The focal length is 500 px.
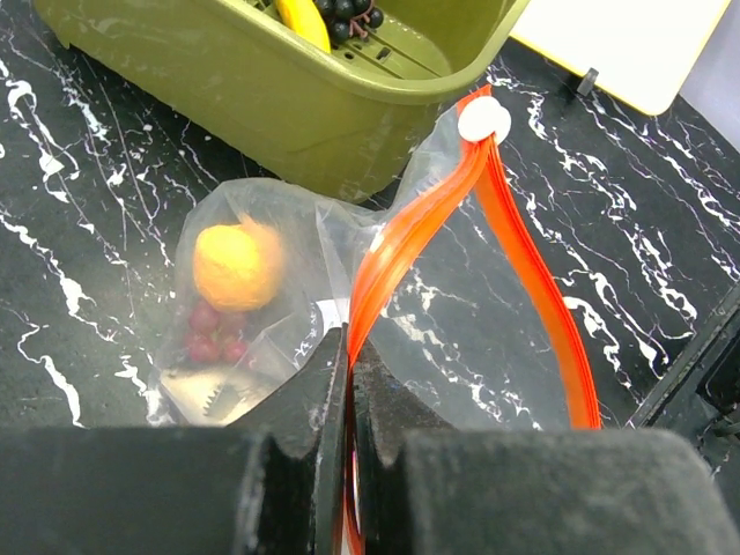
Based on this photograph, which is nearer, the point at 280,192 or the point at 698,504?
the point at 698,504

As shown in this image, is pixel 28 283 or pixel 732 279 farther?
pixel 732 279

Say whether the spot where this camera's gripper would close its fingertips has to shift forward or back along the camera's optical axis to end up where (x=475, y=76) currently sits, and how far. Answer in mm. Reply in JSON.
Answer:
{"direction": "forward", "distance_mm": 148}

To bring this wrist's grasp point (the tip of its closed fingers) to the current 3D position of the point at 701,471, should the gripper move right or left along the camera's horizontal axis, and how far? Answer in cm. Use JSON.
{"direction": "right", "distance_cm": 2.8}

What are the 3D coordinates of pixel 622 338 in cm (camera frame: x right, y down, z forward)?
(23.4, 5.7, 46.8)

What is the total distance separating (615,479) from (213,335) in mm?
351

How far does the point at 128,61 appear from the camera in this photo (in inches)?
14.82

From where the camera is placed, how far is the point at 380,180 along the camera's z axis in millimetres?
378

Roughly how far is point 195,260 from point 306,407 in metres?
0.300

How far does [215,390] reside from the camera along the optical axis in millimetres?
341

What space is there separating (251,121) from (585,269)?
338mm

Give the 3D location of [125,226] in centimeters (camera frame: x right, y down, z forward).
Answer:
(-18.5, -3.9, 37.2)

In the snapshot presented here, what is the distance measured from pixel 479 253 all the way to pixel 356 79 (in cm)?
23.1

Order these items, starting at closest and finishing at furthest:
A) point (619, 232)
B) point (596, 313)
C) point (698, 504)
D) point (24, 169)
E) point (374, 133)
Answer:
point (698, 504), point (374, 133), point (24, 169), point (596, 313), point (619, 232)

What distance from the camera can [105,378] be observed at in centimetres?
32.6

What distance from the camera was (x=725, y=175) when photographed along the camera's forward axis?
0.618m

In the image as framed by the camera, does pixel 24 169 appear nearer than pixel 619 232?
Yes

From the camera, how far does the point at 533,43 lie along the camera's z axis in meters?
0.565

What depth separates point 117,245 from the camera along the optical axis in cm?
36.4

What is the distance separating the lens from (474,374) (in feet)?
1.340

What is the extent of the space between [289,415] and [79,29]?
41.2 cm

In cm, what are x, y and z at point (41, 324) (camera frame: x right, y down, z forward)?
(-22.1, 3.2, 32.7)

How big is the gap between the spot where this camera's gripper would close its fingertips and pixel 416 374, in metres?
0.255

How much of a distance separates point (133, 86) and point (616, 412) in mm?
503

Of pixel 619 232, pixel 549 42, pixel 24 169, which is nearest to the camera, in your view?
pixel 24 169

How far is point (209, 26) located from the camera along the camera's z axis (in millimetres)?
290

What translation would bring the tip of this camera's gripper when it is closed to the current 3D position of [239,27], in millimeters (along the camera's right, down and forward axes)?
(-67, -161, 129)
